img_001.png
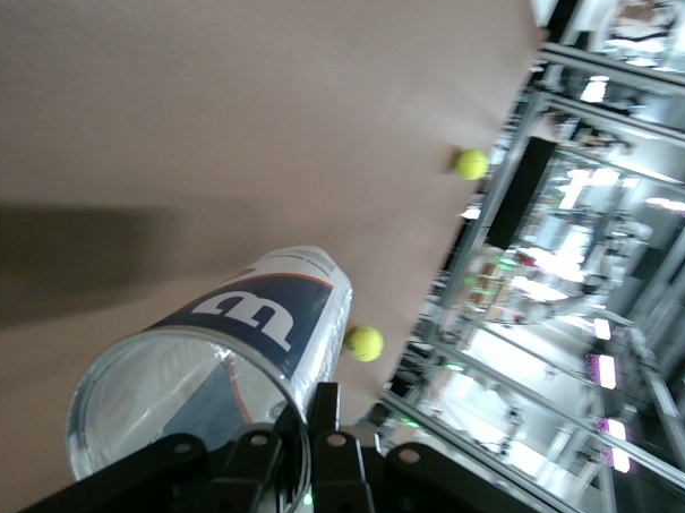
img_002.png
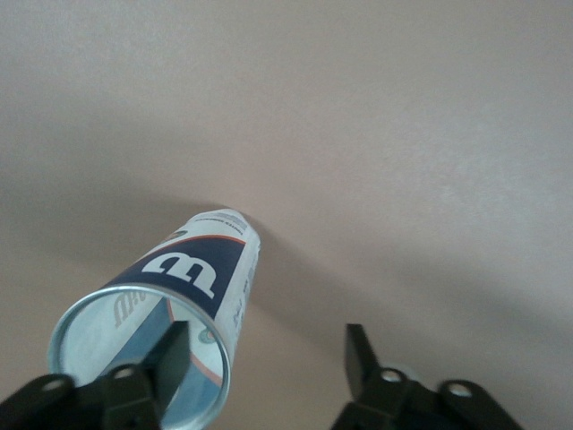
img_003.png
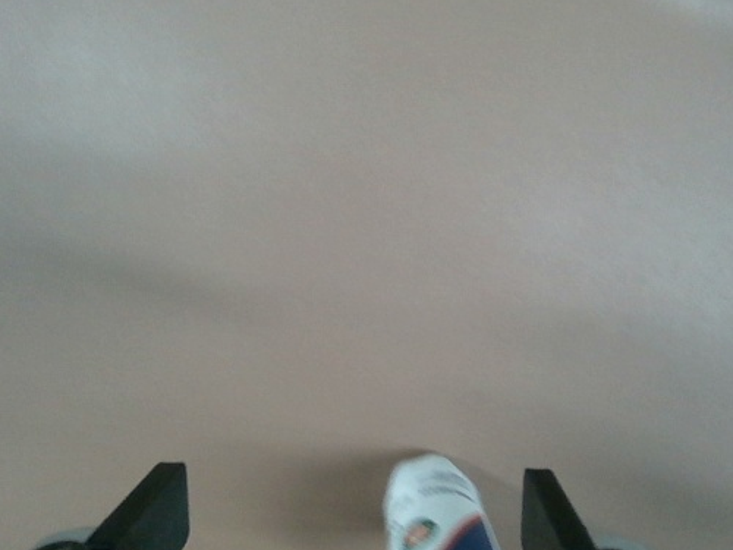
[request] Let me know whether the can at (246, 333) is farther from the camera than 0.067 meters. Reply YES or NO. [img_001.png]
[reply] YES.
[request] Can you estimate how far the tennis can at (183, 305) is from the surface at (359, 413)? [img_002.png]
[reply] The distance is about 0.082 meters.
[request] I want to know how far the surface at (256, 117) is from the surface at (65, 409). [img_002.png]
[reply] It comes to 0.271 meters.
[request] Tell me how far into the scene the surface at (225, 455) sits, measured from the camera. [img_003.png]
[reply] 0.470 meters or so.
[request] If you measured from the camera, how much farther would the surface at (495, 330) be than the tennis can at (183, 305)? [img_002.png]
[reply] Around 0.227 meters deeper.
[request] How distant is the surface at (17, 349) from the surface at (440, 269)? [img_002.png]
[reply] Around 0.455 meters, point to point.
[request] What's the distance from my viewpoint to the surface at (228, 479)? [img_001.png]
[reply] I'd say 0.094 meters.
